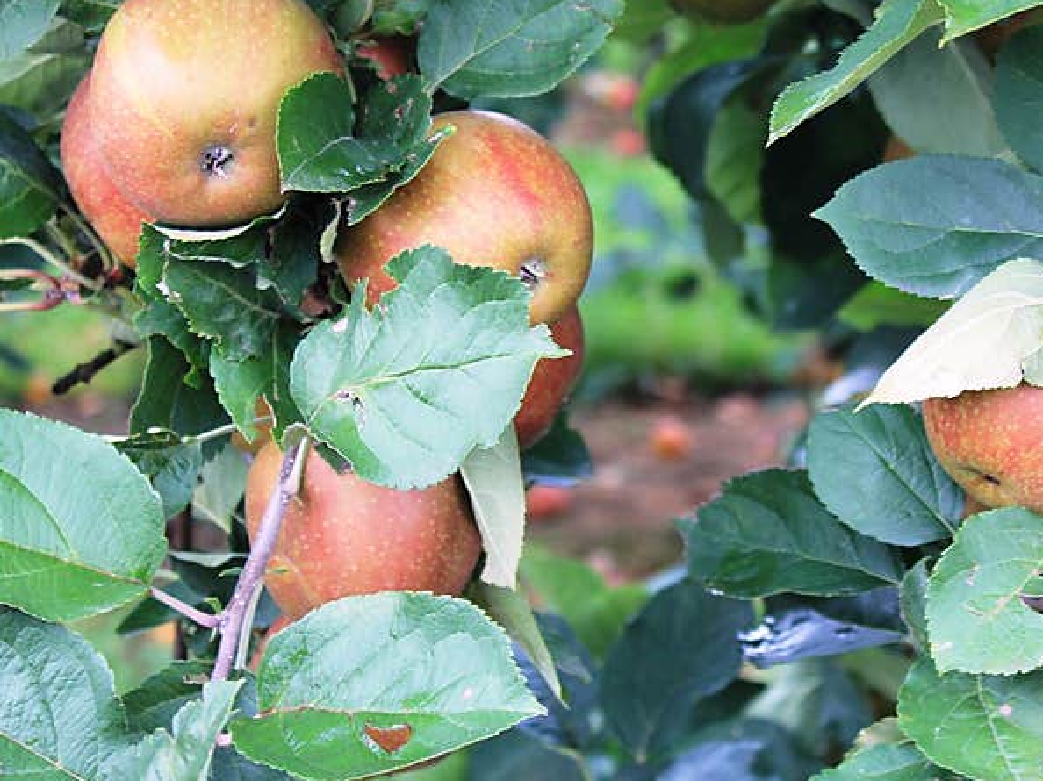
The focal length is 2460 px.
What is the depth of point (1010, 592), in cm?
72.9
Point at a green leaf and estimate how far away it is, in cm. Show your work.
Position in the image: (381, 688)
Endpoints: (230, 723), (511, 660)
Span in pixels = sqrt((511 - 230)**2 + (723 - 660)**2) = 288 px
True span ~ 8.0 cm
Depth = focal length * true span / span in pixels = 2460 * 8.0 / 288 = 68.3 cm
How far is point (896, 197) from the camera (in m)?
0.78
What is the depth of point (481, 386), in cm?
69.6
